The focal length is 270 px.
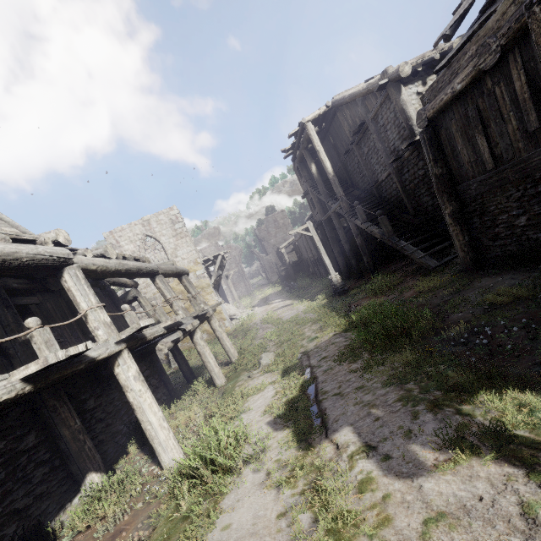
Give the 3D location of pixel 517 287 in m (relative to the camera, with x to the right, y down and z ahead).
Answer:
(5.13, 0.36, 5.61)

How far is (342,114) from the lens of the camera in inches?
647

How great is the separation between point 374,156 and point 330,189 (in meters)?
4.34

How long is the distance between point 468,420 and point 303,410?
2.55 metres

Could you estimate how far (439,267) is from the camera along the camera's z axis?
10.4 metres

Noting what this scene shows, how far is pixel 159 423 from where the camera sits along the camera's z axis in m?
5.47

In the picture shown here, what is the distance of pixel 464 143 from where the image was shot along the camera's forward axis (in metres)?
7.20

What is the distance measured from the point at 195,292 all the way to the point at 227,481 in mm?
9266

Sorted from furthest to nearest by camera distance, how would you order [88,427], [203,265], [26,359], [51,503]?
1. [203,265]
2. [88,427]
3. [26,359]
4. [51,503]

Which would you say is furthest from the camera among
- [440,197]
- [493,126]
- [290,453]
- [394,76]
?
[394,76]

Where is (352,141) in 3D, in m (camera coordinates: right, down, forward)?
(4.93, -7.71, 16.17)

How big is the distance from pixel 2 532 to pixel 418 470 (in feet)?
20.9

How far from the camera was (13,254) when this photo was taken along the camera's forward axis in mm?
4648

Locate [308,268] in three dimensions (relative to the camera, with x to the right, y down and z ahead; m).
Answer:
(4.89, -0.27, 35.19)

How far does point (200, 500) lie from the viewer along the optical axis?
3707 millimetres

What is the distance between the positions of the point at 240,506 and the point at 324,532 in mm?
1222

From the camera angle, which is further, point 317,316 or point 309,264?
point 309,264

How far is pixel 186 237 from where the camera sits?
2212 cm

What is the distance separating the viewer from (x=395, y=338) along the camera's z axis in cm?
593

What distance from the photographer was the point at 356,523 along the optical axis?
240 cm

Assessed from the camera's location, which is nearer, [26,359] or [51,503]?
[51,503]

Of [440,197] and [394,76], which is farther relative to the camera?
[394,76]

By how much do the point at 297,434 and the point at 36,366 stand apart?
3678 millimetres
